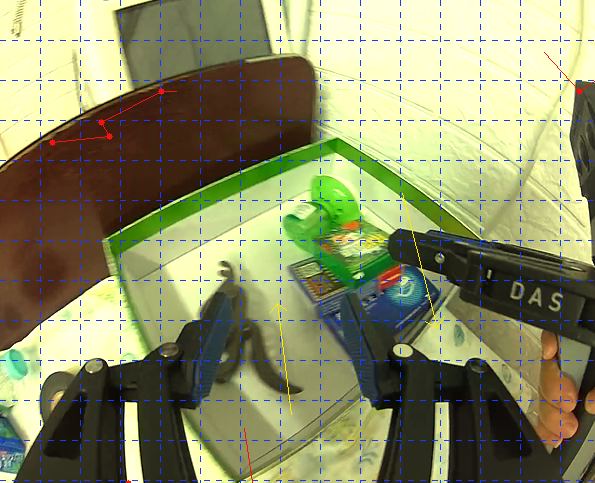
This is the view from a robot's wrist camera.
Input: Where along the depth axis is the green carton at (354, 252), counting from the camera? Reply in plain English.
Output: The camera is 20.6 centimeters from the green carton at (354, 252).
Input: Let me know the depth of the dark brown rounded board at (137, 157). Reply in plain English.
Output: About 17.0 centimeters from the camera.
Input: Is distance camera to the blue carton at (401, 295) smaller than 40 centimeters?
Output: Yep
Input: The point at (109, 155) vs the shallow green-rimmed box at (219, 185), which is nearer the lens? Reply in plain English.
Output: That would be the point at (109, 155).
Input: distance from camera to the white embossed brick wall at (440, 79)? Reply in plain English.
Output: Approximately 18.1 centimeters.
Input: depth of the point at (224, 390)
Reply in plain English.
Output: 17.4 centimeters or so.
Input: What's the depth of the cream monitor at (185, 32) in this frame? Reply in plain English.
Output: Around 16.6 centimeters.
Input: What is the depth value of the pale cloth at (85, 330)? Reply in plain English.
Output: About 18.4 centimeters from the camera.
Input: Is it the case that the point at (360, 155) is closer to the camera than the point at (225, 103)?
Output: Nope
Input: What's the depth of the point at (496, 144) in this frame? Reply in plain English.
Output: Around 17.5 centimeters.
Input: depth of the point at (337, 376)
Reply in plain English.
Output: Looks like 18.9 centimeters.
